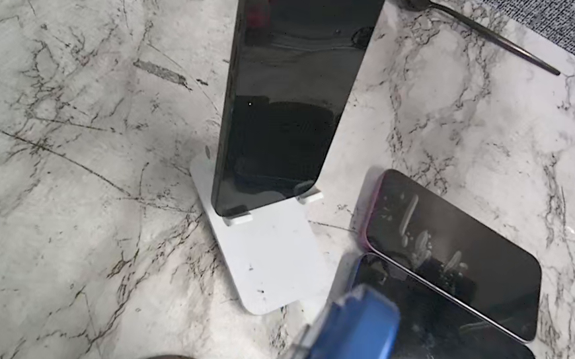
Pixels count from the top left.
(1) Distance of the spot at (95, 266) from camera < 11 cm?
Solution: nope
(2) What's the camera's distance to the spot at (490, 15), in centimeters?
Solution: about 51.3 cm
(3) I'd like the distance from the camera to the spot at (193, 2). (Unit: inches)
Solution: about 14.8 in
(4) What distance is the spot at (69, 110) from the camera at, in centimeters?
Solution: about 29.2 cm
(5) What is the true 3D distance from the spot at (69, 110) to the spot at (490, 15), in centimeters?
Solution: about 44.4 cm
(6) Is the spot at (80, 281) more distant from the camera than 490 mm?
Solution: nope
